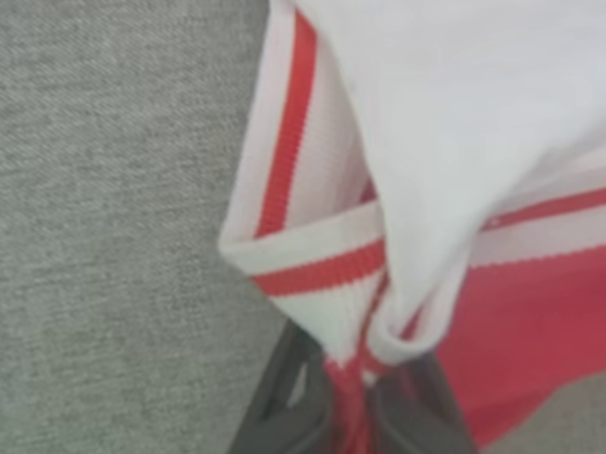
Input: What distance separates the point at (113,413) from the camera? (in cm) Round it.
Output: 14cm or so.
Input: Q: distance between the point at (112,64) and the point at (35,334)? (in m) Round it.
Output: 0.06m
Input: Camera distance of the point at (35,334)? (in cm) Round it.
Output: Its depth is about 14cm.
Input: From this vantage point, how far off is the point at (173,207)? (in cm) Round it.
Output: Roughly 14cm from the viewpoint.
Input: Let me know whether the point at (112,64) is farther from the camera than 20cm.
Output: no
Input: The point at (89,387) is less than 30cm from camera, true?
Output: yes
